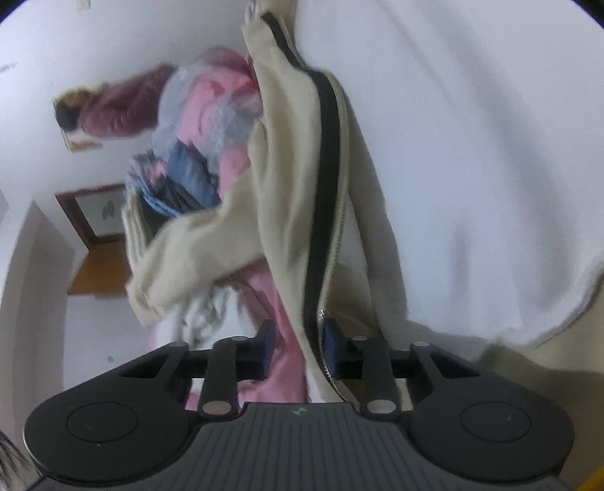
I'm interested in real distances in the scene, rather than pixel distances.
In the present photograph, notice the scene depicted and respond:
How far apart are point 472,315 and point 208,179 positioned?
50.6cm

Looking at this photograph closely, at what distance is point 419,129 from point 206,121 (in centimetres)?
49.8

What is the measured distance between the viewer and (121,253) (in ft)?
7.19

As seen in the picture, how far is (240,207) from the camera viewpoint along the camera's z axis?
0.37 m

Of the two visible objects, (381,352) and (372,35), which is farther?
(372,35)

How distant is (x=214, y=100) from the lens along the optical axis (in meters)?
0.49

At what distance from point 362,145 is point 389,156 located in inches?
0.88

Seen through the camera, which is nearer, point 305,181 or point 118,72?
point 305,181

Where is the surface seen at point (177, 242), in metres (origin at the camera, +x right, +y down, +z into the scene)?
(-0.204, -0.030, 0.439)

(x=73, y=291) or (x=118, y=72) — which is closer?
(x=118, y=72)

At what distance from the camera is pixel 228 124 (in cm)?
43.5

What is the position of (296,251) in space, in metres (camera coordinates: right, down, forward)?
(-0.002, -0.005, 0.160)

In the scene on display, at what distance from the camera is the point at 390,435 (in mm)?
50

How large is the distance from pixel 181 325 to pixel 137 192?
315 millimetres

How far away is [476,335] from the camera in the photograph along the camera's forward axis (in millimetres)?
99

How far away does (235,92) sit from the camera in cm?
46.3

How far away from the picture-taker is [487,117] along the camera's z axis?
0.250ft
